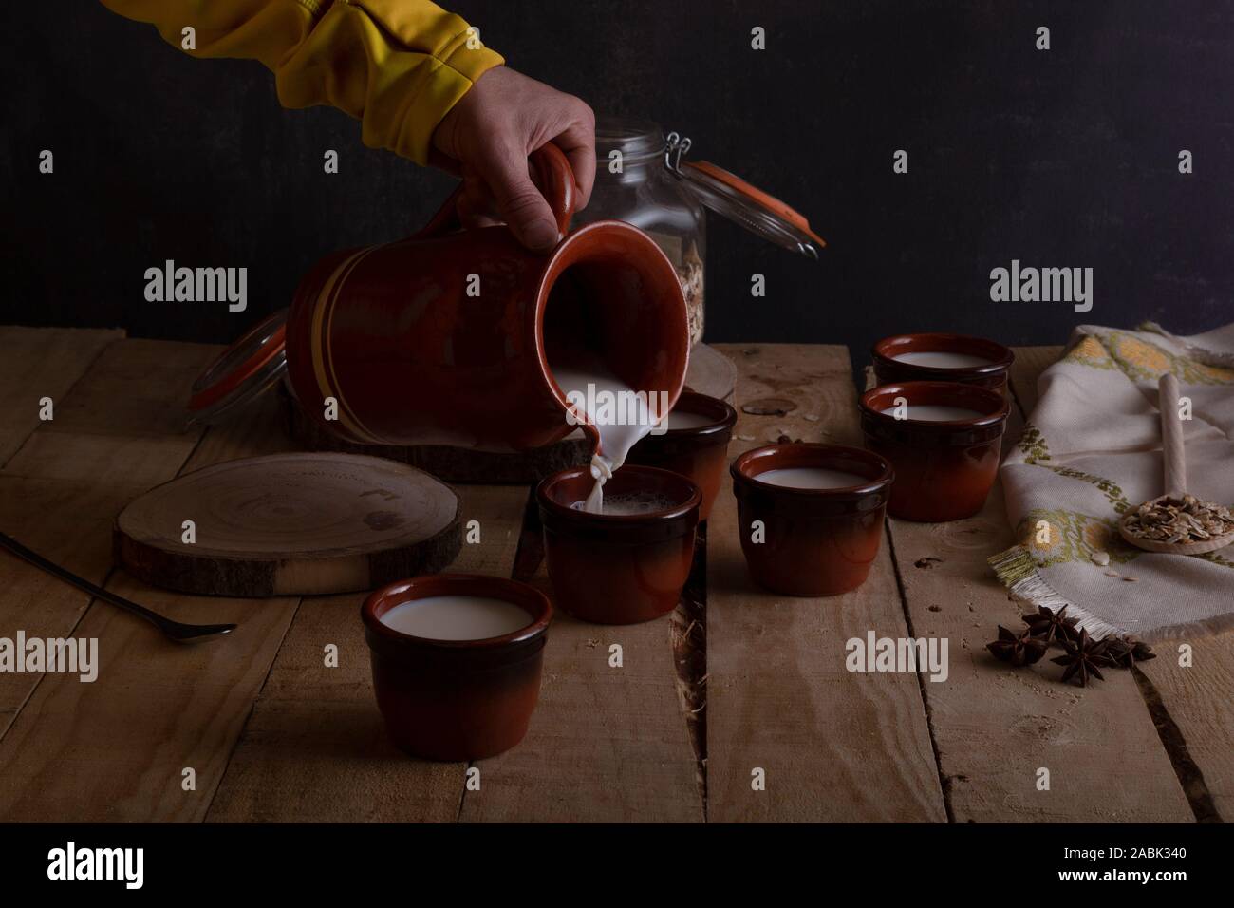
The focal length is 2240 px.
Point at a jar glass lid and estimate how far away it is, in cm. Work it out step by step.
Position in the image: (741, 201)
Opposite edges: (664, 150), (818, 250)
Size in pixels = sqrt((818 - 664)**2 + (250 - 150)**2) = 184 px
True size ~ 10.8 cm
Distance from the camera = focal length * true size / size in pixels = 2240 * 10.8 / 184 = 131.5 cm
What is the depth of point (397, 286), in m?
1.052
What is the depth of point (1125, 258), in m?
1.716
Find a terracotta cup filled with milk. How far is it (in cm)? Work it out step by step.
Position in the image: (457, 662)
Opposite edges: (455, 761), (457, 576)
Size in pixels = sqrt((457 - 455)**2 + (761 - 576)**2) = 185 px
True size ~ 7.9 cm
Distance from the camera = focal length * true size / size in pixels = 2240 * 7.9 / 185 = 95.7 cm
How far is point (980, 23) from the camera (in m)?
1.621
